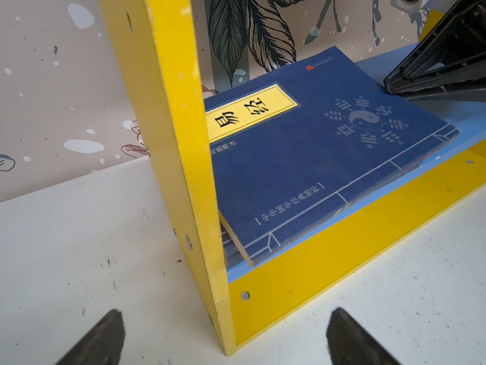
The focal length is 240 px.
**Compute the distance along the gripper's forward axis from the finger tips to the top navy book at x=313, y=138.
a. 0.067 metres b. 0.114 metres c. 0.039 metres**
b

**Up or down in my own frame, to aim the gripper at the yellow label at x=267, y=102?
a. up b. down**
a

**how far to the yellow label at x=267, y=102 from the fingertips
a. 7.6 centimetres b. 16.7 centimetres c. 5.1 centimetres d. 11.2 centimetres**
b

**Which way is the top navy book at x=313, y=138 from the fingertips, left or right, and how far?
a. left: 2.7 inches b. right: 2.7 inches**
b

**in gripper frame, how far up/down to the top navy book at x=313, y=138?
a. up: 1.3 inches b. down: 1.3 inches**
a

